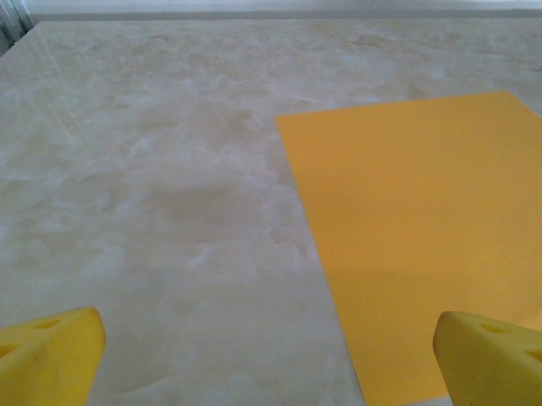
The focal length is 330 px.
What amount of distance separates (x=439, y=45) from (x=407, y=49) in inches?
1.32

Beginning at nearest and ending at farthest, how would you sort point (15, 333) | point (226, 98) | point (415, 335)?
point (15, 333) → point (415, 335) → point (226, 98)

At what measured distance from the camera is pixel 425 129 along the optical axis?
240 millimetres

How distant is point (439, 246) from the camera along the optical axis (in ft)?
0.580

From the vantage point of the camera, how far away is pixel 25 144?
0.240m

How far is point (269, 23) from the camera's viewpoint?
36.6cm

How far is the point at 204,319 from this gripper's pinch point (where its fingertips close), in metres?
0.070

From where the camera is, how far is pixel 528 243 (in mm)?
177

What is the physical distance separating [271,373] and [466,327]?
3.38 inches

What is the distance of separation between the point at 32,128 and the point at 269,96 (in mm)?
185

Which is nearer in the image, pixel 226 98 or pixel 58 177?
pixel 58 177

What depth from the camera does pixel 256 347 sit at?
146 millimetres

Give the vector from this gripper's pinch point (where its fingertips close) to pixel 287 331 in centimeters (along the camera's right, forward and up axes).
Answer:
(0.9, 5.7, -2.3)

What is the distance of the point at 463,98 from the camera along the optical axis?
26.4 cm

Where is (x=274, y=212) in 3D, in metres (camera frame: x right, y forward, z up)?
(0.005, 0.195, -0.004)

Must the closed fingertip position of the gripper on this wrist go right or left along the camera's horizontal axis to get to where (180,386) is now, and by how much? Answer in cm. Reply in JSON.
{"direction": "left", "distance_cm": 3.6}

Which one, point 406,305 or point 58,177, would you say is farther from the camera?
point 58,177

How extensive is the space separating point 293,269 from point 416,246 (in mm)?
67

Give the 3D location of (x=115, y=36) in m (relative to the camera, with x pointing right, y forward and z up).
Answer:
(-0.160, 0.352, 0.181)

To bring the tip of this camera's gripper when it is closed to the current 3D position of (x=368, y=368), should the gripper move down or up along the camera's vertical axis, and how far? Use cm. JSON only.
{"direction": "down", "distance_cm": 3.4}

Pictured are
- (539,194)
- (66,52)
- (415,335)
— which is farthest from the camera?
(66,52)

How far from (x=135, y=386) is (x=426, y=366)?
4.79 inches

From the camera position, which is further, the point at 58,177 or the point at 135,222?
the point at 58,177

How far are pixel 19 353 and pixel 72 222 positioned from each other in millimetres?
144

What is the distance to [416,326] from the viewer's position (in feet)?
0.491

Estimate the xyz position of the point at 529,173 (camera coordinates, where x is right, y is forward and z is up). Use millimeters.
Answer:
(169, 210, 20)

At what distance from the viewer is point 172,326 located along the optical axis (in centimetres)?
15.3
